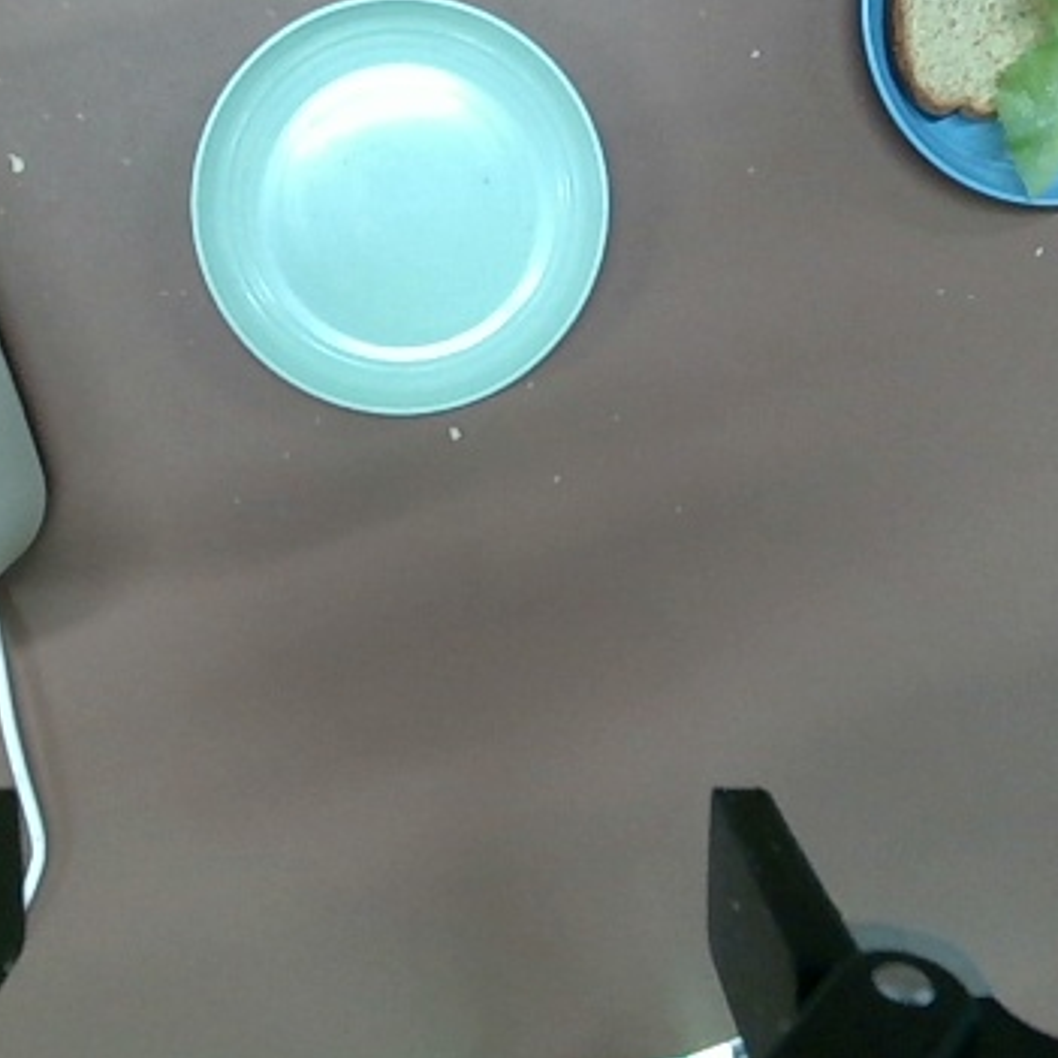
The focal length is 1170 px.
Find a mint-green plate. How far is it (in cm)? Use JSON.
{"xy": [396, 170], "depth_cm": 57.0}
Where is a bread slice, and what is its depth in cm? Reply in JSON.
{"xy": [966, 19], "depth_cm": 55.3}
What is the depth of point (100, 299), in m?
0.582
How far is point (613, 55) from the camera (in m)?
0.570
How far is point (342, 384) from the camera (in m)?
0.577
